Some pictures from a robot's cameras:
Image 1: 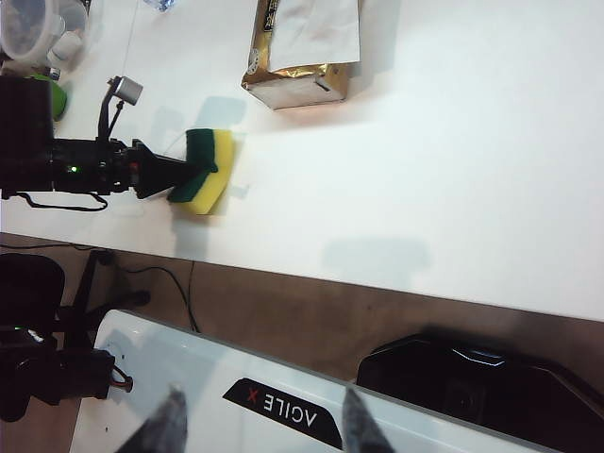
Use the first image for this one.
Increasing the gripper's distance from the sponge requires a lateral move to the right.
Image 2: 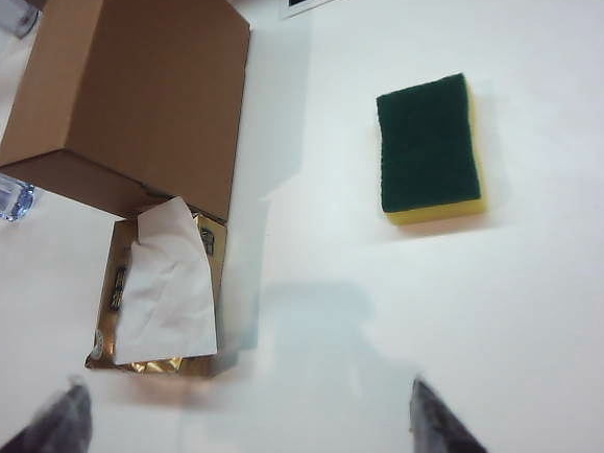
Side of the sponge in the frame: right.
